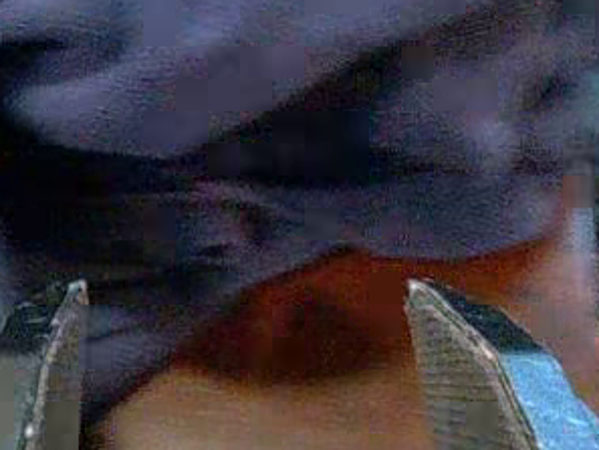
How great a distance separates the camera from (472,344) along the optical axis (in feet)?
0.305

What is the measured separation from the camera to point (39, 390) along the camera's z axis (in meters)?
0.079

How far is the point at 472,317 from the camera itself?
98mm

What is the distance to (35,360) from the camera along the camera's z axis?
0.271 feet

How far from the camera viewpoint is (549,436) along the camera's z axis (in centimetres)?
8.0

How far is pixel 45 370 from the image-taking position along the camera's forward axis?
0.081 metres
